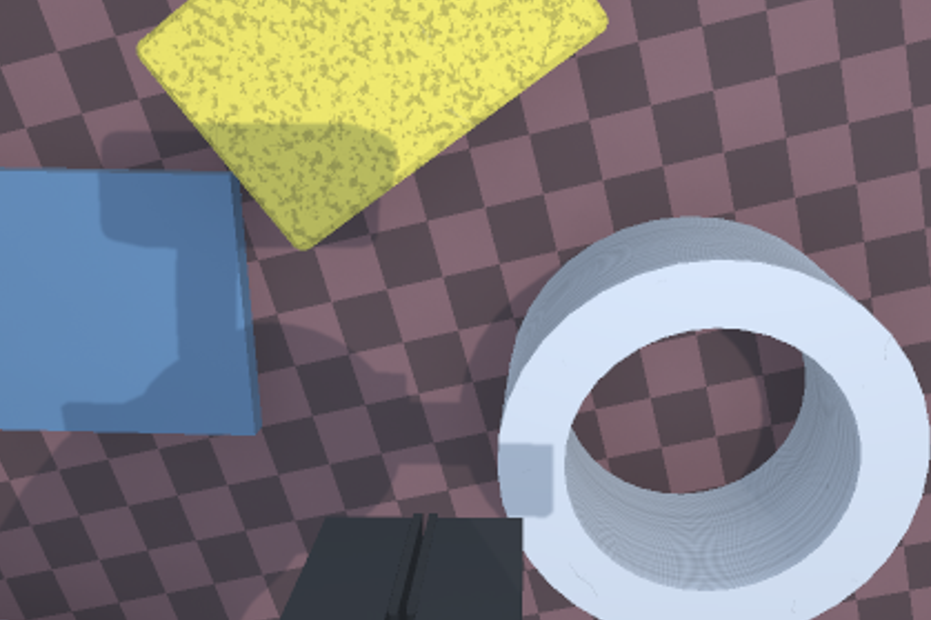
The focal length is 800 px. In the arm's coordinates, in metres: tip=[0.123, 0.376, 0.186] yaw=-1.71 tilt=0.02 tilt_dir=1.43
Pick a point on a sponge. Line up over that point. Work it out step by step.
Sponge: pixel (372, 32)
Where the gripper would land: (490, 300)
Gap right in the picture ≈ -0.025 m
Gap up in the picture ≈ 0.078 m
Picture right, in the arm's axes = (cos(yaw), sin(yaw)) = (cos(-1.71), sin(-1.71)) = (-0.139, -0.990)
Picture up, in the arm's axes = (-sin(yaw), cos(yaw)) = (0.990, -0.139)
Move = gap right × picture right + gap up × picture up = -0.025 × (-0.139, -0.990) + 0.078 × (0.990, -0.139) = (0.081, 0.014) m
Target = tip + move = (0.123, 0.376) + (0.081, 0.014) = (0.204, 0.390) m
Length of the move = √(0.081² + 0.014²) = 0.082 m
Already lined up (within 0.02 m)? 0.082 ≥ 0.02, so no
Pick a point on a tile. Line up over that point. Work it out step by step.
Tile: pixel (114, 301)
Where the gripper would land: (490, 300)
Gap right in the picture ≈ -0.113 m
Gap up in the picture ≈ 0.000 m
Picture right, in the arm's axes = (cos(yaw), sin(yaw)) = (cos(-1.71), sin(-1.71)) = (-0.139, -0.990)
Picture up, in the arm's axes = (-sin(yaw), cos(yaw)) = (0.990, -0.139)
Move = gap right × picture right + gap up × picture up = -0.113 × (-0.139, -0.990) + 0.000 × (0.990, -0.139) = (0.016, 0.112) m
Target = tip + move = (0.123, 0.376) + (0.016, 0.112) = (0.139, 0.488) m
Length of the move = √(0.016² + 0.112²) = 0.113 m
Already lined up (within 0.02 m)? 0.113 ≥ 0.02, so no
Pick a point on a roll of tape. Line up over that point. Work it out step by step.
Roll of tape: pixel (743, 527)
Where the gripper would land: (490, 300)
Gap right in the picture ≈ 0.076 m
Gap up in the picture ≈ -0.063 m
Picture right, in the arm's axes = (cos(yaw), sin(yaw)) = (cos(-1.71), sin(-1.71)) = (-0.139, -0.990)
Picture up, in the arm's axes = (-sin(yaw), cos(yaw)) = (0.990, -0.139)
Move = gap right × picture right + gap up × picture up = 0.076 × (-0.139, -0.990) + (-0.063) × (0.990, -0.139) = (-0.073, -0.066) m
Target = tip + move = (0.123, 0.376) + (-0.073, -0.066) = (0.050, 0.310) m
Length of the move = √((-0.073)² + (-0.066)²) = 0.098 m
Already lined up (within 0.02 m)? 0.098 ≥ 0.02, so no
